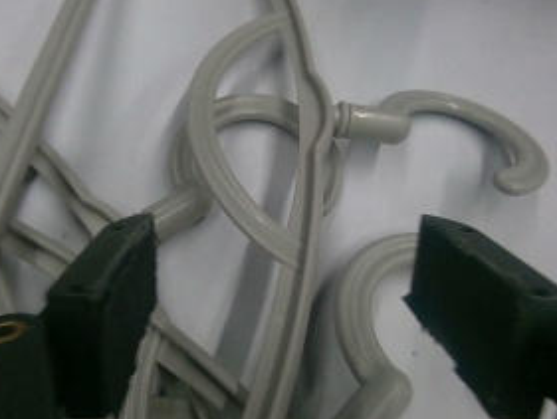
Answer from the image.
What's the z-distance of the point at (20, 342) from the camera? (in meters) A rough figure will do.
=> Looks like 0.06 meters.
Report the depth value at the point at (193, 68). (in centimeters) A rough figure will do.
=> It's 19 centimeters away.
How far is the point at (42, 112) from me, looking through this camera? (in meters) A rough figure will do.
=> Somewhere near 0.17 meters.
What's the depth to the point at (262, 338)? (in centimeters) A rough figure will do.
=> Looks like 14 centimeters.
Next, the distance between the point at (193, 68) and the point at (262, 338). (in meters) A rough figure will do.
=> About 0.12 meters.
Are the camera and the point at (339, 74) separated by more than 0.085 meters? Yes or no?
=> Yes
